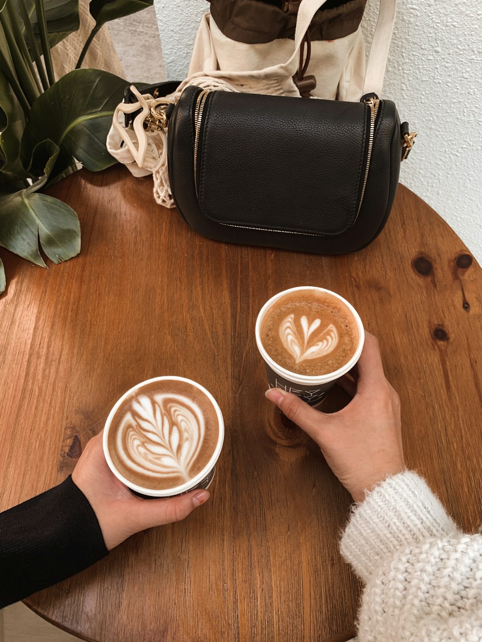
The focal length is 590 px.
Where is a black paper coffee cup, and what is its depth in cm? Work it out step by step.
Position in the image: (301, 381)
Opposite edges: (301, 397), (313, 285)
Apparent size = √((313 − 301)² + (397 − 285)²) = 113 px
Real size ≈ 8.5 cm
Distance = focal length × real size ÷ apparent size = 590 × 8.5 ÷ 113 = 44.4 cm
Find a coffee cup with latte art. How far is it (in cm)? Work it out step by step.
Position in the image: (164, 437)
Opposite edges: (123, 483), (206, 390)
Apparent size = √((206 − 123)² + (483 − 390)²) = 125 px
Real size ≈ 8.9 cm
Distance = focal length × real size ÷ apparent size = 590 × 8.9 ÷ 125 = 42.0 cm
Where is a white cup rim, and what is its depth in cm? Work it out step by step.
Position in the image: (186, 484)
Opposite edges: (138, 491), (198, 384)
Apparent size = √((198 − 138)² + (491 − 384)²) = 123 px
Real size ≈ 8.4 cm
Distance = focal length × real size ÷ apparent size = 590 × 8.4 ÷ 123 = 40.3 cm
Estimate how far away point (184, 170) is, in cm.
54.6
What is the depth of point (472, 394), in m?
0.504
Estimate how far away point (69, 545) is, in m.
0.416
